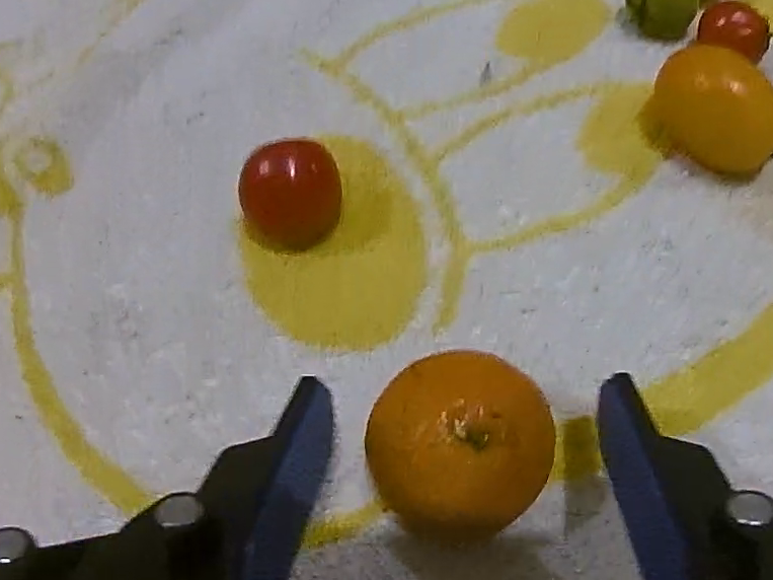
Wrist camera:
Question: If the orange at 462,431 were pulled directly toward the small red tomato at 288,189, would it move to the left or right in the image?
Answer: left

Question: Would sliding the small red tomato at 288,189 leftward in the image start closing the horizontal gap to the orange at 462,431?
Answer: no

